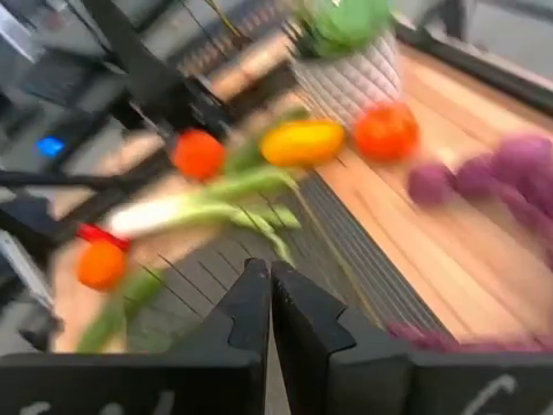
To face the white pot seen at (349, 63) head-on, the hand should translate 4.9 in right and 2.5 in up.
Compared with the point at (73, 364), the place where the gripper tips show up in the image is higher.
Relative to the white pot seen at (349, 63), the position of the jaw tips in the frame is lower.
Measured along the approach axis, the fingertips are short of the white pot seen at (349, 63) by 15.0 in.
